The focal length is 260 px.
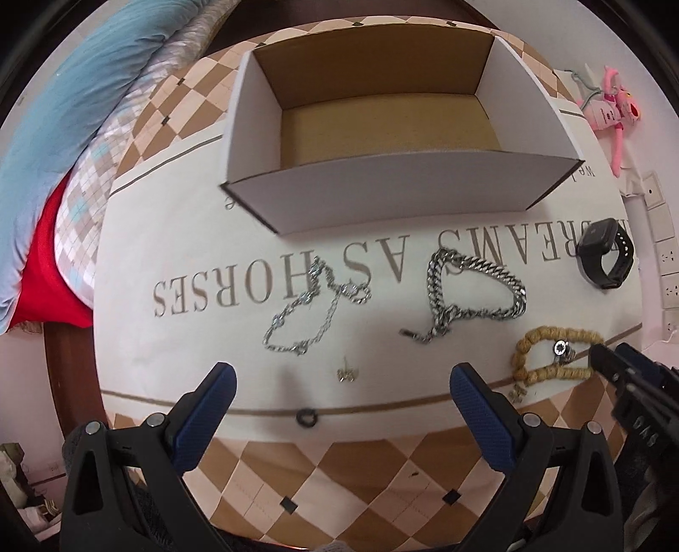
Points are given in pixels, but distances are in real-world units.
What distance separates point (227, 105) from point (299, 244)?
0.584ft

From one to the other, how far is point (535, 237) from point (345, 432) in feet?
0.603

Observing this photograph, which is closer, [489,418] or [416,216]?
[489,418]

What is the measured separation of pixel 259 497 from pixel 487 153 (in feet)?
0.849

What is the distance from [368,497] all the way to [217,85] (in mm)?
409

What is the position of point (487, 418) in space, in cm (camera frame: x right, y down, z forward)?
(5.2, 4.6, 7.3)

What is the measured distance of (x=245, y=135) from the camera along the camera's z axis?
0.369 ft

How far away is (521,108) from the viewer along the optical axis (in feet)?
0.357

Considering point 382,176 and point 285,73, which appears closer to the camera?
point 382,176

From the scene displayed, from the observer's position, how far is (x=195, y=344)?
0.168 meters

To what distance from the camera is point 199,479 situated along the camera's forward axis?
0.511ft

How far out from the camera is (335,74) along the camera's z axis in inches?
5.77

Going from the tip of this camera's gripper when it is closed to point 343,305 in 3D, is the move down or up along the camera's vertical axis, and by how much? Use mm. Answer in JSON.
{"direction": "up", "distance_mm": 25}

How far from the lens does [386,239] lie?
157 mm

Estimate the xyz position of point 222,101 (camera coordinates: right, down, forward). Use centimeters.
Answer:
(-12.1, -19.1, 19.5)

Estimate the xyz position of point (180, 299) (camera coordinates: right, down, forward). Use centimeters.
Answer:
(-12.3, 0.9, 17.4)

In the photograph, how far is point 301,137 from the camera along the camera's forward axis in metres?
0.172

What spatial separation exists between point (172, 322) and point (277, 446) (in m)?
0.122

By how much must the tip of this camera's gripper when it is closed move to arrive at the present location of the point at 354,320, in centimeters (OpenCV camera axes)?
(0.8, -1.6, 2.4)

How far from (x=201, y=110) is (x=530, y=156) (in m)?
0.289

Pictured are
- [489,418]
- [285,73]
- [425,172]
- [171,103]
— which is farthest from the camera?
[171,103]

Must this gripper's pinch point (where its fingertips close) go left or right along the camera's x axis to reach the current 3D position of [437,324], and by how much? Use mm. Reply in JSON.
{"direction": "right", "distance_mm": 58}

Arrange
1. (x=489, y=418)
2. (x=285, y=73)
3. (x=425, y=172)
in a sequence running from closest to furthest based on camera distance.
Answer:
(x=489, y=418) → (x=425, y=172) → (x=285, y=73)

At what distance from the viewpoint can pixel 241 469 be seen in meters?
0.153

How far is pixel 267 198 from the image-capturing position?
0.380 ft

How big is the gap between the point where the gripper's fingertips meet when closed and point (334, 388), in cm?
3.4
